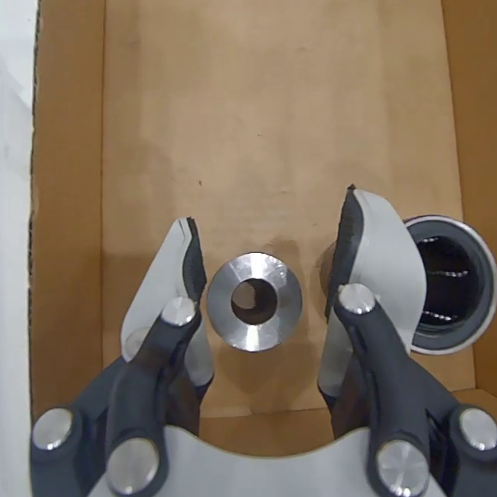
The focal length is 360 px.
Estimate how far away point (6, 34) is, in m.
0.190
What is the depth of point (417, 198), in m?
0.207
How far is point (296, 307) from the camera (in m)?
0.145
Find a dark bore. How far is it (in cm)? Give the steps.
Location: (453, 286)
Edge pixels: (448, 238), (451, 324)
Size in pixels = sqrt((451 - 448)**2 + (324 - 238)**2) = 86 px
Actual size ~ 3.3 cm
Distance from the camera = focal length * actual size / size in pixels = 360 * 3.3 / 86 = 13.8 cm
